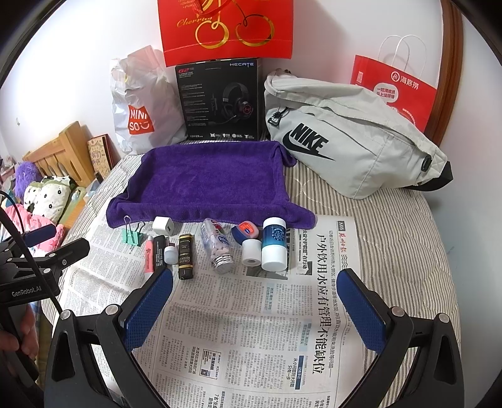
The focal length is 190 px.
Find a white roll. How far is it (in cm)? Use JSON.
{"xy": [251, 247], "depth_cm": 27.1}
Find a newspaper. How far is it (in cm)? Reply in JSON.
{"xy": [250, 337], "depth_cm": 20.5}
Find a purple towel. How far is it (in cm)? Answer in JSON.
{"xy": [234, 182], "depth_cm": 39.3}
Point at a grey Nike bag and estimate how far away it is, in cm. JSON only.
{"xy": [340, 129], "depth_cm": 30.7}
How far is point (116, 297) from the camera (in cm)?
22.4
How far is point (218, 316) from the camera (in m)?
0.216
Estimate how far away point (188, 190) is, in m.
0.384
